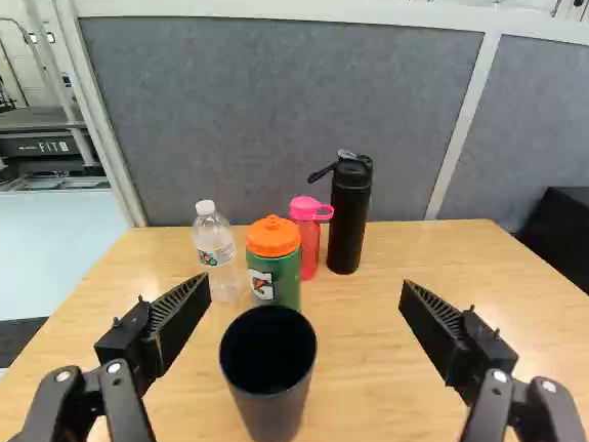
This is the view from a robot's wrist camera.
### Give the depth of the table seen at x=378, y=393 relative to the camera. Report lengths in millimeters.
about 331 mm

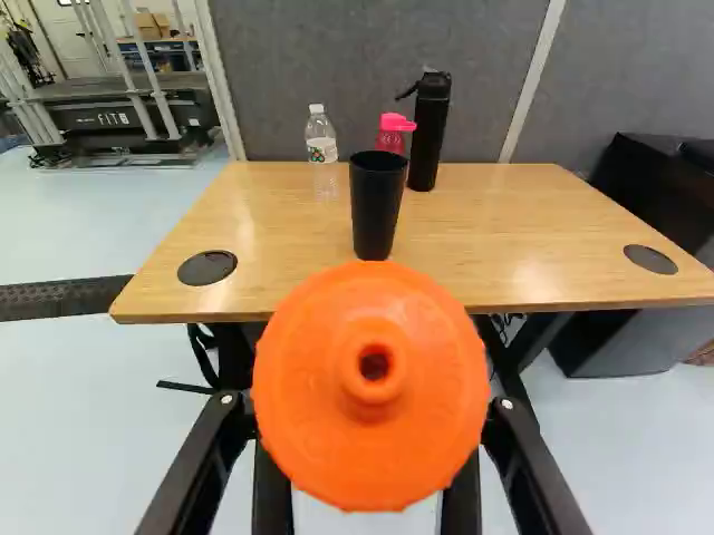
### Give the depth of the pink-capped bottle seen at x=392, y=136 relative to the camera. Report lengths in millimeters.
about 601 mm

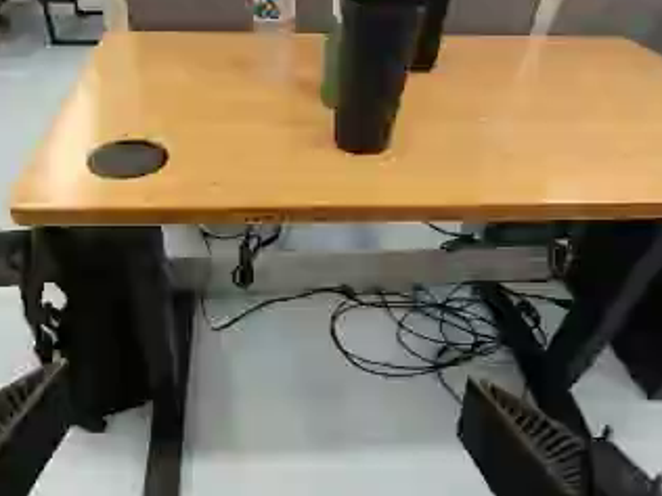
### Give the depth of the spot at x=520, y=337 relative to the camera. Report lengths in millimeters.
about 1314 mm

